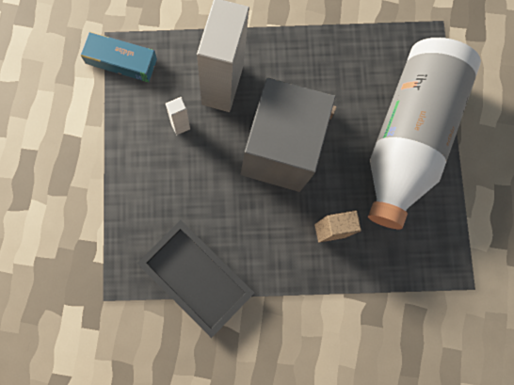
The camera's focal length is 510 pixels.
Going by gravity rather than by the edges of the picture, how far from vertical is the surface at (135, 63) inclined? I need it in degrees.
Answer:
90
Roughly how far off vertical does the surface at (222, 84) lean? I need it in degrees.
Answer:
0
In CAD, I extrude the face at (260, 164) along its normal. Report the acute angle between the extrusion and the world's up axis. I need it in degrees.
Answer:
90
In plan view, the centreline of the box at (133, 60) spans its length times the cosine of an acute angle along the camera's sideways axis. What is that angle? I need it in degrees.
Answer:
16
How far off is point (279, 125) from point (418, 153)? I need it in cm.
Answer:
12
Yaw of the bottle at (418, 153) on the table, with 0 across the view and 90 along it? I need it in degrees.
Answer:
68
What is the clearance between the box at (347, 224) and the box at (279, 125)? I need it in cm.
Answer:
3
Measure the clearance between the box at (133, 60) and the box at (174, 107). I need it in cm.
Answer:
5
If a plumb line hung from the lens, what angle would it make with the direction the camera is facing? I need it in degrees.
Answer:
12
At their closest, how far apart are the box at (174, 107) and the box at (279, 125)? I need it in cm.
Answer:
6
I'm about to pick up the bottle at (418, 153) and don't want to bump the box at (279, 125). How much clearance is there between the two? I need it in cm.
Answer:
5
